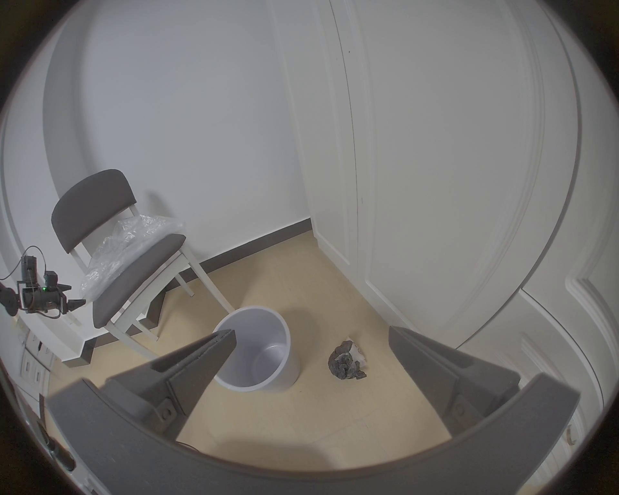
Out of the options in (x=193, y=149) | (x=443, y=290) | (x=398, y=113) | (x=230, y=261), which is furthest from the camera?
(x=230, y=261)

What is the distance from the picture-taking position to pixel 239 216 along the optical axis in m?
0.904

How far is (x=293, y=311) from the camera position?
0.687 meters

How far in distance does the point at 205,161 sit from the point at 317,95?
0.621 m

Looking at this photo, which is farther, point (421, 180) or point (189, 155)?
point (189, 155)

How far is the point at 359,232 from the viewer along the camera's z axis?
1.621ft

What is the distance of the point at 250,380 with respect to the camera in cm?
44.2

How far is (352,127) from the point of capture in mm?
325

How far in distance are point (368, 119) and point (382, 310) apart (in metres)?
0.576

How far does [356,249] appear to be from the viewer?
55.5 centimetres

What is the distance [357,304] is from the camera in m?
0.657

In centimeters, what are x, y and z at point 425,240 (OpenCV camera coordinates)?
(22.5, -1.5, 28.1)

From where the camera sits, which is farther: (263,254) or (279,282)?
(263,254)

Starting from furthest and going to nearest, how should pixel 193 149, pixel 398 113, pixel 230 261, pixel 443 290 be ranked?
pixel 230 261 → pixel 193 149 → pixel 443 290 → pixel 398 113

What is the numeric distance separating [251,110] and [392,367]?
1.217 metres

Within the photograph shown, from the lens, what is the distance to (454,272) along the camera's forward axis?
237 mm

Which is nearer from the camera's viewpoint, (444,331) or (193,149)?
(444,331)

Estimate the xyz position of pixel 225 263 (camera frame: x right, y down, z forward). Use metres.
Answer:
(-0.546, 0.095, 1.012)

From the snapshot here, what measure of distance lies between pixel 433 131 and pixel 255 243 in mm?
1018

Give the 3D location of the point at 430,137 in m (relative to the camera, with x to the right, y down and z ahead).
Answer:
(0.185, -0.168, 0.186)

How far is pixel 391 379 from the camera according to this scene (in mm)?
409

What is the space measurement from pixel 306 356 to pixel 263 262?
60.4cm

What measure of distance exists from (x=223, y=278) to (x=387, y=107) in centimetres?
104.9
